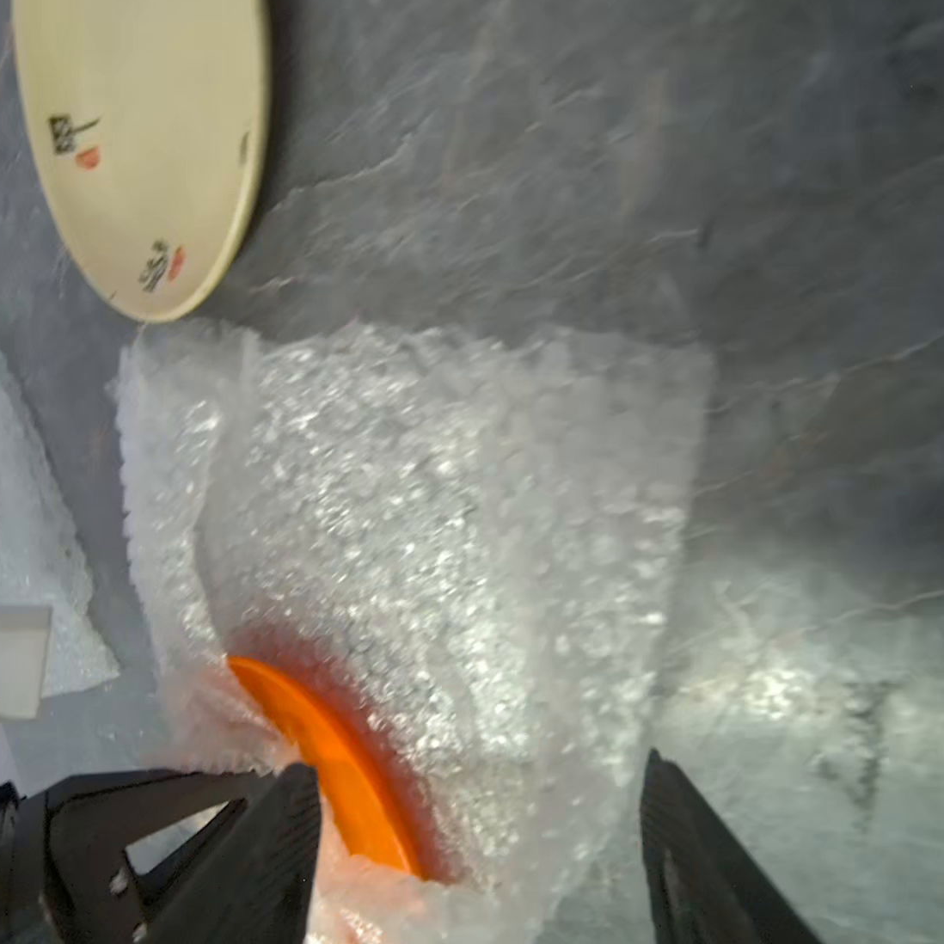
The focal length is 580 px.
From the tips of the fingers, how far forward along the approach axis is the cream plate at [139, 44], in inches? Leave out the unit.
7.3
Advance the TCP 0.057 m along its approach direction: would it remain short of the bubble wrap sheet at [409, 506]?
yes
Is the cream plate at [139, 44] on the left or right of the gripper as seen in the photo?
left
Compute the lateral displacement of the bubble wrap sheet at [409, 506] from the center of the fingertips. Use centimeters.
left by 1.9
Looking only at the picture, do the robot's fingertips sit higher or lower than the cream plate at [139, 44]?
lower
